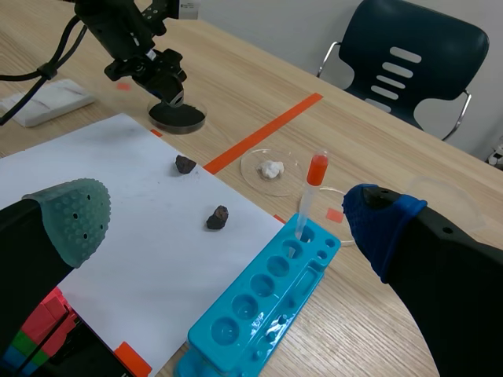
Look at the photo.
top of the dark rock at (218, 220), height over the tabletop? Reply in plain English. Measured up from the tabletop, the highest point of the dark rock at (218, 220) is at 21 millimeters.
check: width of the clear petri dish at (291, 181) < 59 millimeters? Nope
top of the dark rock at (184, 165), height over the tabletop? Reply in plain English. The top of the dark rock at (184, 165) is 16 millimeters above the tabletop.
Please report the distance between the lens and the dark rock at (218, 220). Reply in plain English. Seen from the camera, the dark rock at (218, 220) lies at a depth of 339 millimeters.
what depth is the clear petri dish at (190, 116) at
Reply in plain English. Relative to the camera, the clear petri dish at (190, 116) sits at a depth of 477 millimeters.
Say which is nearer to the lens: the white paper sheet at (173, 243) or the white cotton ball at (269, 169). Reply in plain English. Of the white paper sheet at (173, 243) and the white cotton ball at (269, 169), the one in front from the camera's view is the white paper sheet.
